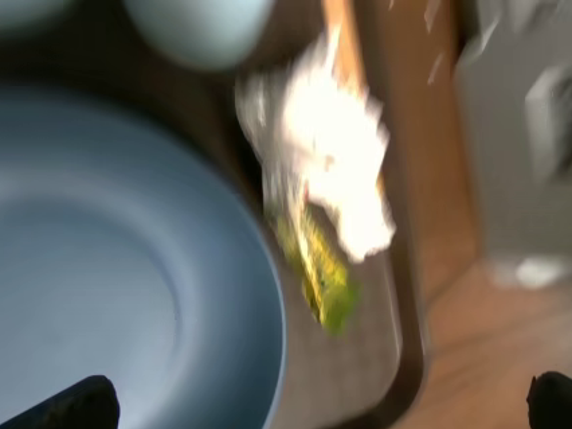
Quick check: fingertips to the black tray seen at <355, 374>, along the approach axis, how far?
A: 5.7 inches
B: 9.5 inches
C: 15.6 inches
A

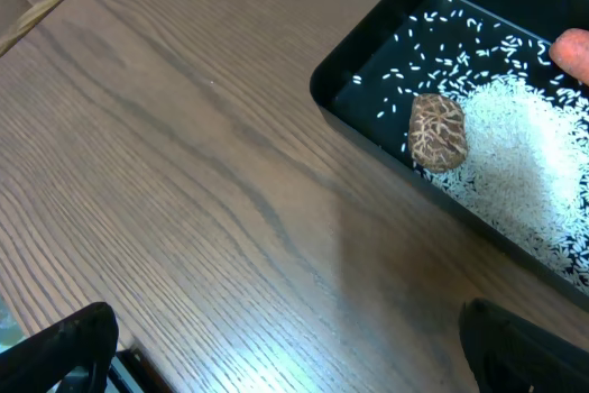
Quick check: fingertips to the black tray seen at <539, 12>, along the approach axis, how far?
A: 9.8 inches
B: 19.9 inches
A

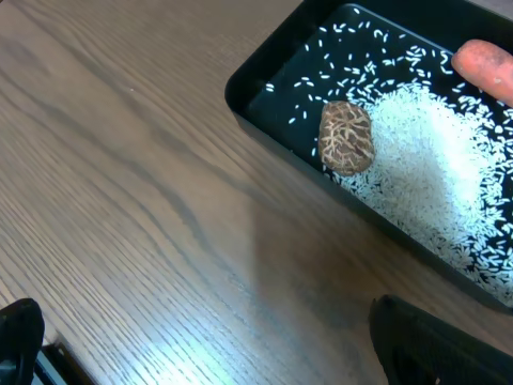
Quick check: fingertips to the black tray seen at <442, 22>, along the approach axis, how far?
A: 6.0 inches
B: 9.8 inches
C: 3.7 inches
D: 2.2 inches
B

